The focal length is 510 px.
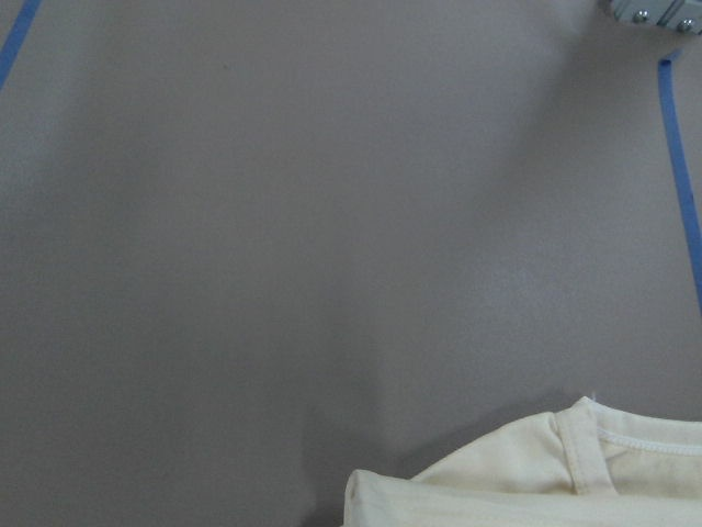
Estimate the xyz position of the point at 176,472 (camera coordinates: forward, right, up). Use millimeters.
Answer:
(214, -74, -87)

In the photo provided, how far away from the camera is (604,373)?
9.96 inches

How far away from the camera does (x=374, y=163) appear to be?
0.29m

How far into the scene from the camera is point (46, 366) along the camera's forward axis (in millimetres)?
224

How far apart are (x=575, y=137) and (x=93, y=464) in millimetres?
307

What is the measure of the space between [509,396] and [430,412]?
0.04m

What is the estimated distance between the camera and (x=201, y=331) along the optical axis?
0.24 meters

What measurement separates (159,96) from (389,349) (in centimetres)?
19.0

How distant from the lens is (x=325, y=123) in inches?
11.53

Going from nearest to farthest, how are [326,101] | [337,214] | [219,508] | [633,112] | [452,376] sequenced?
1. [219,508]
2. [452,376]
3. [337,214]
4. [326,101]
5. [633,112]

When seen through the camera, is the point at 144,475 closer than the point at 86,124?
Yes

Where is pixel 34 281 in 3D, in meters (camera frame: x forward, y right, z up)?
(0.238, -0.148, -0.007)

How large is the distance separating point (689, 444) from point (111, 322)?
0.28m

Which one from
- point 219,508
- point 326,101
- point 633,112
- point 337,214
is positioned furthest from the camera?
point 633,112

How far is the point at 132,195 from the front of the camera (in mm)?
261

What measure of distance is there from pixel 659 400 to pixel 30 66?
0.38m

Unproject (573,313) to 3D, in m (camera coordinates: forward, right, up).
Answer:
(0.264, 0.114, -0.024)

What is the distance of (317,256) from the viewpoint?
26.0 cm

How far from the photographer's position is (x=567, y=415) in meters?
0.24

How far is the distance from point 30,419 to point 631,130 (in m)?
0.36

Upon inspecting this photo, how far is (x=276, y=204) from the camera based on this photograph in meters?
0.27

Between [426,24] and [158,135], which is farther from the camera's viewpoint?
[426,24]

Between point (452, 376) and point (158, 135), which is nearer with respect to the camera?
point (452, 376)
